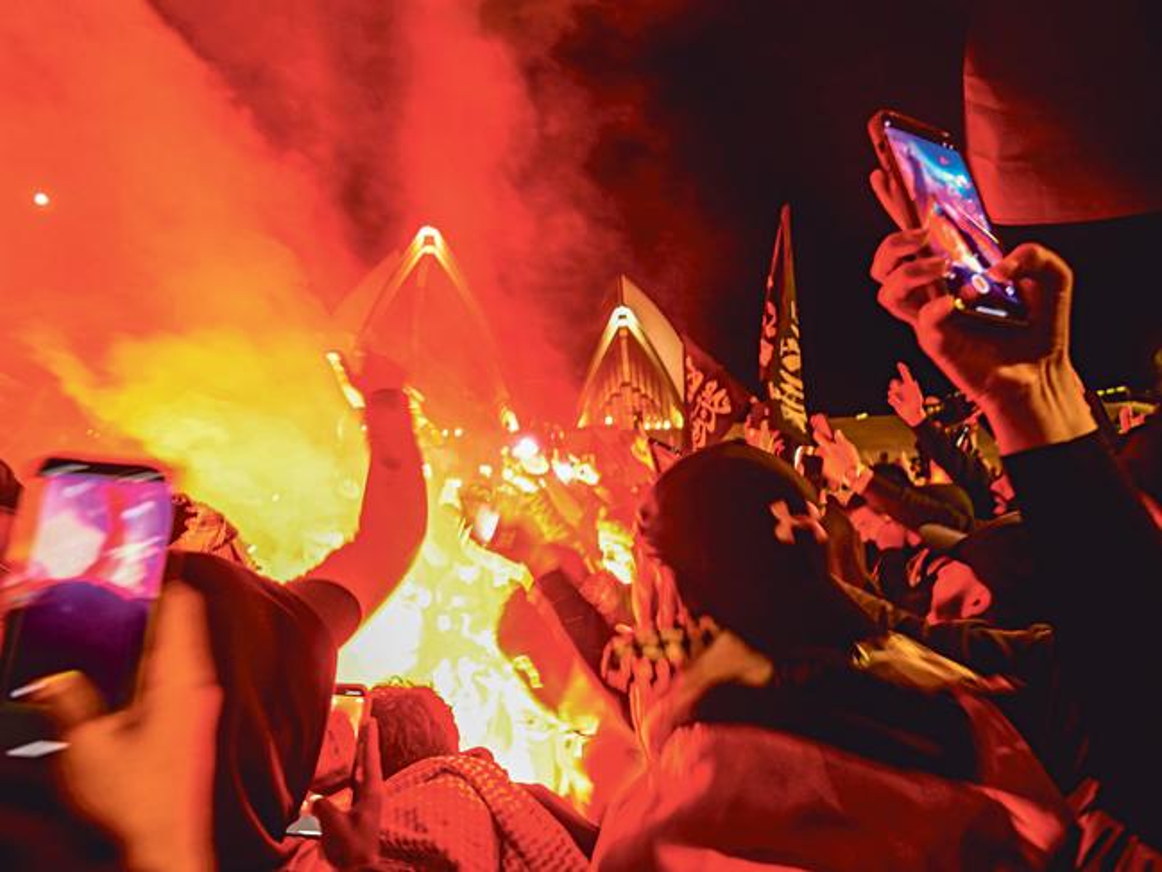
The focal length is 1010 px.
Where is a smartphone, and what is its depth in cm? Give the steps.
Location: (948, 213)
Edge pixels: (887, 110), (1014, 324)
Span in the image = sqrt((1014 - 887)^2 + (324 - 110)^2) = 249 px
Physical span ≈ 15.0 cm
Distance from the camera = focal length * physical span / span in the image = 1010 * 15.0 / 249 = 60.8 cm
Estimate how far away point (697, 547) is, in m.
0.642
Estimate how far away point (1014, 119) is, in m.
0.867
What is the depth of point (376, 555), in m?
0.722
